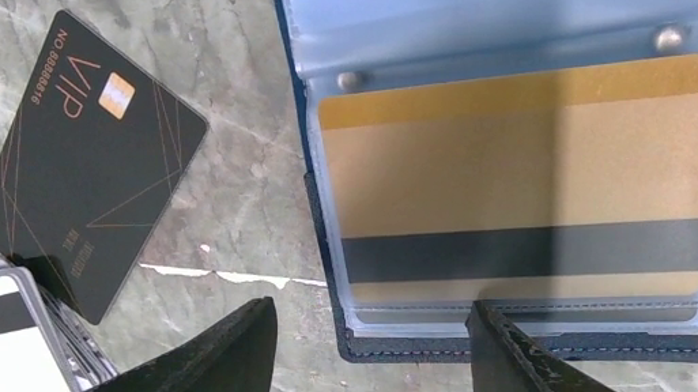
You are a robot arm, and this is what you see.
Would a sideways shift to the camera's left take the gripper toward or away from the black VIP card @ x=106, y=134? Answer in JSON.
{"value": "toward"}
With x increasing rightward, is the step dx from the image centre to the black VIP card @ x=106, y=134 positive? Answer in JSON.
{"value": "no"}
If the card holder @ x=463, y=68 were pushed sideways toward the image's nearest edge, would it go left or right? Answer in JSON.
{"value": "right"}
